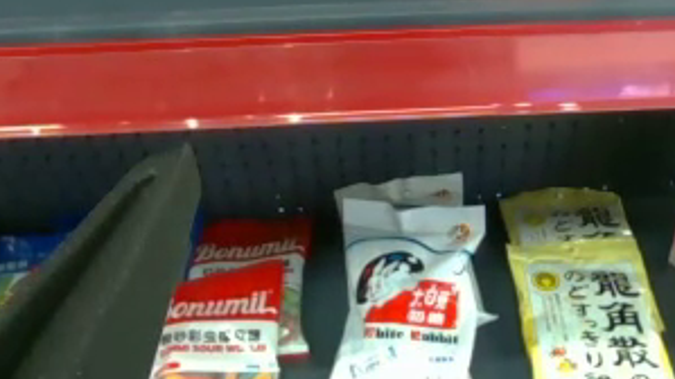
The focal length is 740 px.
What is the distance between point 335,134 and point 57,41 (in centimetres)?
46.5

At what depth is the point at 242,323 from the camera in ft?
2.32

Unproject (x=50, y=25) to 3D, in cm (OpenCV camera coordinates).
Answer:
(-12.8, -7.3, 34.5)

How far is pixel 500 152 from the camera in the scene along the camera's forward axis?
0.81 meters

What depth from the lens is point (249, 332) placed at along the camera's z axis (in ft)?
2.31

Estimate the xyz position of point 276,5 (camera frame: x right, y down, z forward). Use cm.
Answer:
(-2.7, -8.4, 34.1)

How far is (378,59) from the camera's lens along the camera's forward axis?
0.33 metres

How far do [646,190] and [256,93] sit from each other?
2.135 feet

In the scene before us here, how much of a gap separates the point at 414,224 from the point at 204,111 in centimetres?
44.2

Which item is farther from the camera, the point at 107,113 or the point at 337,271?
the point at 337,271

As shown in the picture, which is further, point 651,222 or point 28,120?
point 651,222

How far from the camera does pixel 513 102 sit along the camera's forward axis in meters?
0.34

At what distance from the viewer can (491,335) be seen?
714mm

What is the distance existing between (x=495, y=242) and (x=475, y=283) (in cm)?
7.6

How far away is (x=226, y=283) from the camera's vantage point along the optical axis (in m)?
0.74

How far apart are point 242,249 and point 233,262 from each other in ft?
0.08

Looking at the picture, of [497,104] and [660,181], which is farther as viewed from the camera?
[660,181]

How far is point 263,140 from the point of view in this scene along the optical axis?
2.597 feet

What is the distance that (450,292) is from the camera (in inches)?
27.90

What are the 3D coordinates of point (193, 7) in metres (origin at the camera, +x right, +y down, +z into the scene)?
(-0.066, -0.084, 0.348)

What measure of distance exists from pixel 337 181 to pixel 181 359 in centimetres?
26.0
